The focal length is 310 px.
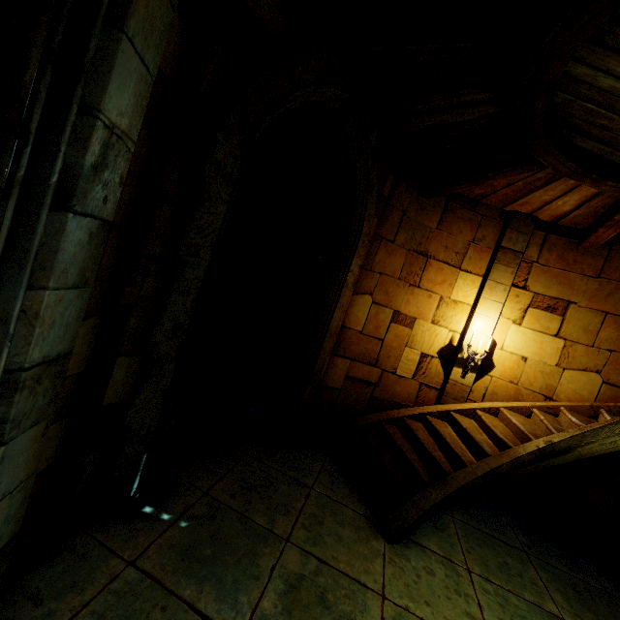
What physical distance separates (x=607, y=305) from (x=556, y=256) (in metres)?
1.27

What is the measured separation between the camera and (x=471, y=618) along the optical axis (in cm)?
334

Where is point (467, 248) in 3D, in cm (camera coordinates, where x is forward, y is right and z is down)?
(657, 334, -130)

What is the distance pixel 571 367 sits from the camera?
19.9ft

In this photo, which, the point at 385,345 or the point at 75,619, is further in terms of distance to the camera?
the point at 385,345

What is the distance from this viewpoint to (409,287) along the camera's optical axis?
6.52m

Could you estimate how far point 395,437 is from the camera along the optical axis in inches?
230

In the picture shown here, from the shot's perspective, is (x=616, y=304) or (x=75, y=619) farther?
(x=616, y=304)

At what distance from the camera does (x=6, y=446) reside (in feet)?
4.64

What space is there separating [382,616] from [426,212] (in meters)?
6.22

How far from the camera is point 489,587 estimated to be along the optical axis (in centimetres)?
387

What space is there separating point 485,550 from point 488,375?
3.18 m

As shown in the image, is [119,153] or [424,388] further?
[424,388]

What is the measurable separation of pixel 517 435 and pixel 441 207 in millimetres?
4417

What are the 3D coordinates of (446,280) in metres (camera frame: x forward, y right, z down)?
(6.61, 2.90, -0.63)

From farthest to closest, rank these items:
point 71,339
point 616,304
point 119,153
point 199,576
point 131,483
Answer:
point 616,304 → point 131,483 → point 199,576 → point 71,339 → point 119,153

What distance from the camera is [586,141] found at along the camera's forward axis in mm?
3564

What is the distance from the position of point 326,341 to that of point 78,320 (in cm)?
439

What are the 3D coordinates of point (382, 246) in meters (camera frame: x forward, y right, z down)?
(6.15, 1.43, -1.26)

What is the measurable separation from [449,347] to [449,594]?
4.23 metres

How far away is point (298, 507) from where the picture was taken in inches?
162

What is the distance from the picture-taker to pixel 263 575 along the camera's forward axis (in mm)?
3006

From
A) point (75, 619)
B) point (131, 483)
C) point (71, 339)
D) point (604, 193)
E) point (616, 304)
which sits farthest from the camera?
point (616, 304)
